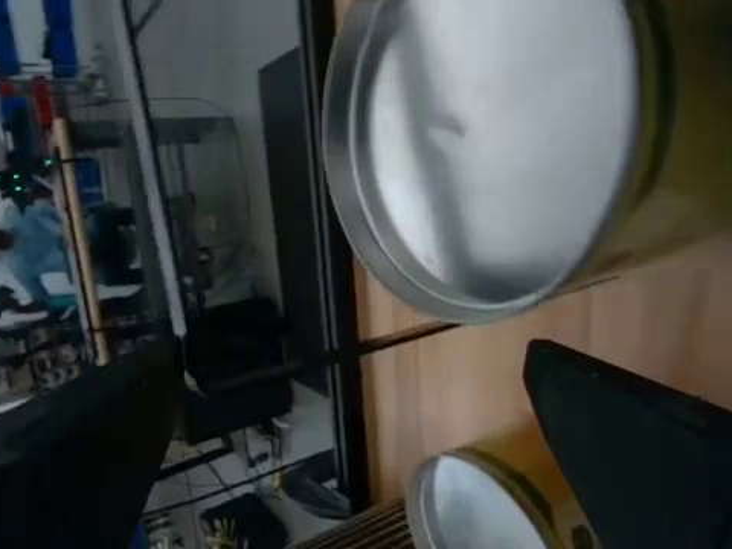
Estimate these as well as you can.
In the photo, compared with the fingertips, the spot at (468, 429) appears lower.
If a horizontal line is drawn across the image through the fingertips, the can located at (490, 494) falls below it.
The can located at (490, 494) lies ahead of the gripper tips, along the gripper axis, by 2.7 centimeters.
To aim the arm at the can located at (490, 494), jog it 4.3 centimeters right and 6.2 centimeters down.
